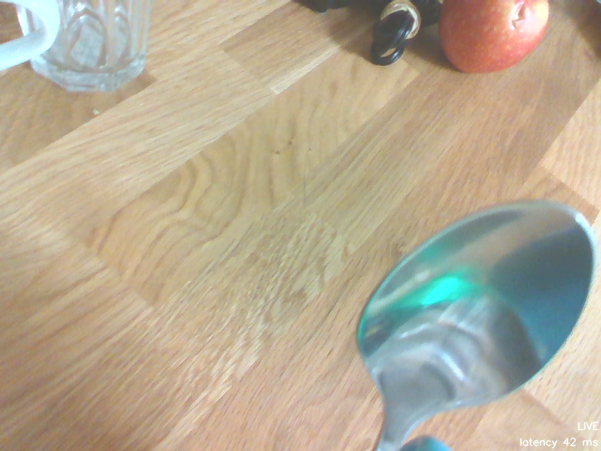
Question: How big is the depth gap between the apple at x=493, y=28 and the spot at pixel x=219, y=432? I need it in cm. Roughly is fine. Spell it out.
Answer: Thirteen centimetres.

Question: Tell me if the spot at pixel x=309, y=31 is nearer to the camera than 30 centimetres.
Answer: No.

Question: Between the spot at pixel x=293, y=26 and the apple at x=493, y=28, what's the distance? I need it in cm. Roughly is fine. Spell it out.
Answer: Thirteen centimetres.

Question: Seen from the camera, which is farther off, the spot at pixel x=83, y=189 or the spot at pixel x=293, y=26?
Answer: The spot at pixel x=293, y=26.

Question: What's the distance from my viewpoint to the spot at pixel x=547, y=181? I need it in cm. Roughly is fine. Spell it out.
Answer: Thirty-seven centimetres.

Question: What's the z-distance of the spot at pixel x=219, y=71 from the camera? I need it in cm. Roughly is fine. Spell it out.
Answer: Thirty-four centimetres.

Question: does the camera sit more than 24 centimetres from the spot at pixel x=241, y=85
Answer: Yes.

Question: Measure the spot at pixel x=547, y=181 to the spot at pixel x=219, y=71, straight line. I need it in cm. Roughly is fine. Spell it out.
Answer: Twenty-two centimetres.

